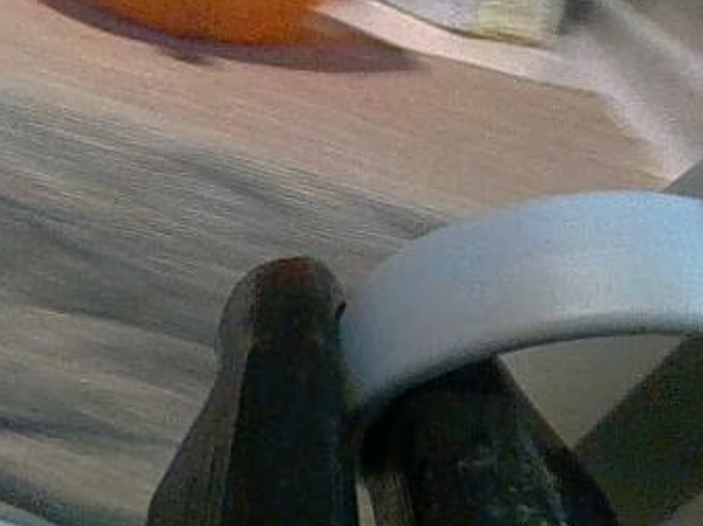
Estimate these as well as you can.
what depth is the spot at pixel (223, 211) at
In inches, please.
10.0 in
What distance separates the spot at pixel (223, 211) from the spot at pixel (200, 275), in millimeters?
24 mm
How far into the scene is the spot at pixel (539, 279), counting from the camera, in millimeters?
65 mm
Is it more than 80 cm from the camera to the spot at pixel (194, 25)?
no
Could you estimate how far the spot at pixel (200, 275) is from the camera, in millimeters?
263 mm
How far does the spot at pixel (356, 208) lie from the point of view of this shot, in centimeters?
24.7 cm
